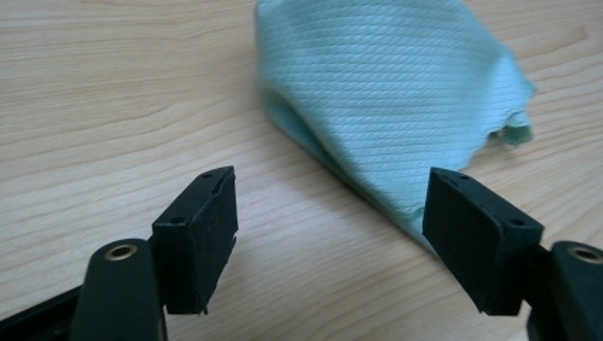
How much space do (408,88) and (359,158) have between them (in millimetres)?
32

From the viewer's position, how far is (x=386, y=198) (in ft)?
0.390

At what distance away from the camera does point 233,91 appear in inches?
6.03

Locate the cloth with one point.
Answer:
(387, 100)

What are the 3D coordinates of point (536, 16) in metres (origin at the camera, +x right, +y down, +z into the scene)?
(0.174, -0.113, 0.225)

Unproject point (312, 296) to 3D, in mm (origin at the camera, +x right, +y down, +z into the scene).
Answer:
(4, 44, 106)

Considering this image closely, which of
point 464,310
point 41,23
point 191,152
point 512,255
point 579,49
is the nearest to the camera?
point 512,255

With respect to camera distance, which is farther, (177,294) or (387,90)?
(387,90)

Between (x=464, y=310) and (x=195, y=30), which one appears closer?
(x=464, y=310)

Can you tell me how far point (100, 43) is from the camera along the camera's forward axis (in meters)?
0.160

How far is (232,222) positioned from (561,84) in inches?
8.40

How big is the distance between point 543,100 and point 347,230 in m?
0.149

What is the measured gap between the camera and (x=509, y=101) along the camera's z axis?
0.453 ft

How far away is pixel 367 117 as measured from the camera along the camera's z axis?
11.4cm

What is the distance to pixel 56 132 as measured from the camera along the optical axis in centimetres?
12.9

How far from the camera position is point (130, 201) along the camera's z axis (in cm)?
11.7

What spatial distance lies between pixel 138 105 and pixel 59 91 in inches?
1.45

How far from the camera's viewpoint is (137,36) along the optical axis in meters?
0.167
